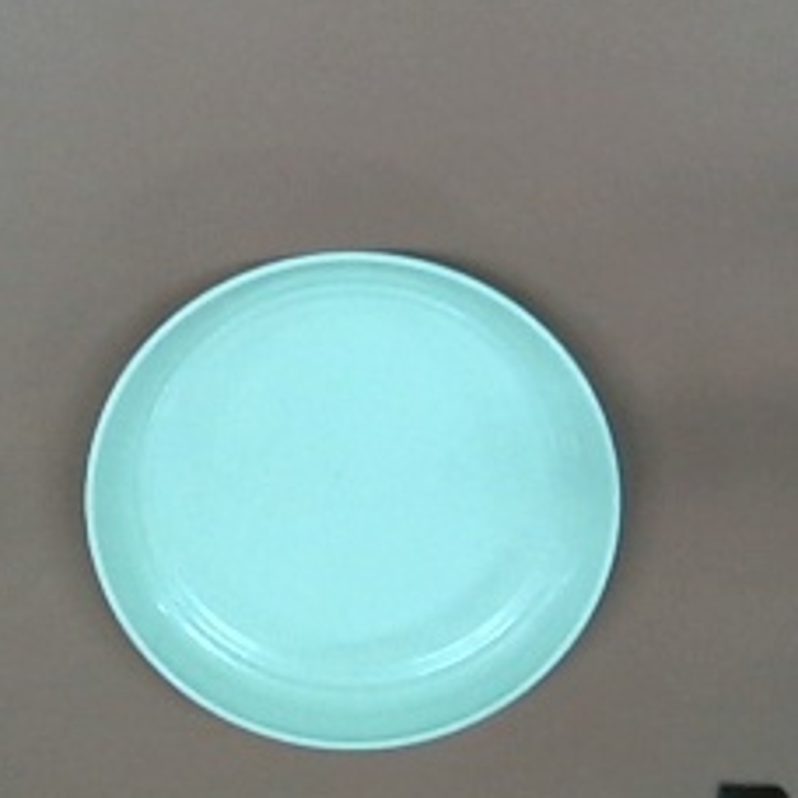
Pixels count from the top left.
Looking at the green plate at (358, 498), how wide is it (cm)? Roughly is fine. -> 20 centimetres
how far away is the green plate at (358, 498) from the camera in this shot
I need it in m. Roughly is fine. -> 0.52 metres
